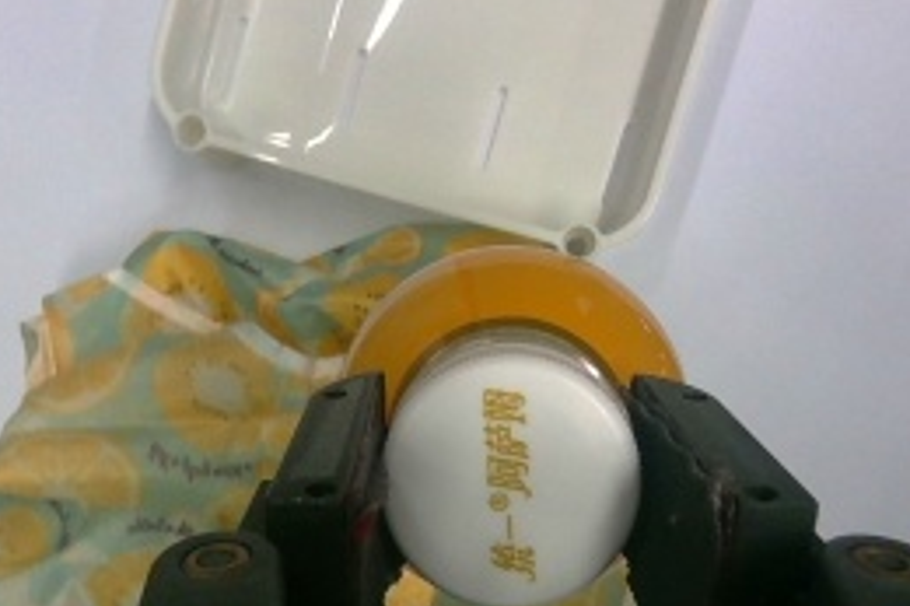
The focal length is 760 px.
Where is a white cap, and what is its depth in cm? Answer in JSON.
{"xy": [512, 457], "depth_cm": 9.2}
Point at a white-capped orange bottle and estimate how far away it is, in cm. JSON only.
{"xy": [505, 341], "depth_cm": 9.6}
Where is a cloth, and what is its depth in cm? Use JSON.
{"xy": [187, 345], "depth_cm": 26.8}
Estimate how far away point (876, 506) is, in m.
0.328
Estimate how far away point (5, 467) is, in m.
0.252
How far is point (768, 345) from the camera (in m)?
0.325
